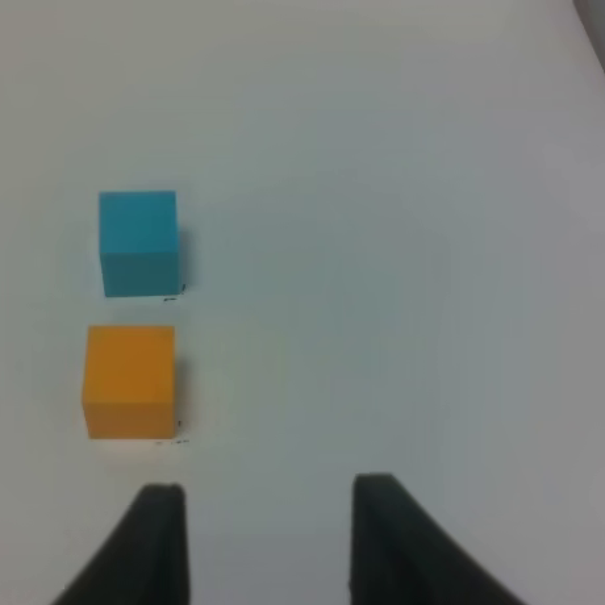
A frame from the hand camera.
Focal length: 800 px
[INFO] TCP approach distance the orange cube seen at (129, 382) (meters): 0.224
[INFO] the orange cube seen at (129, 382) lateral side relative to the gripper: left
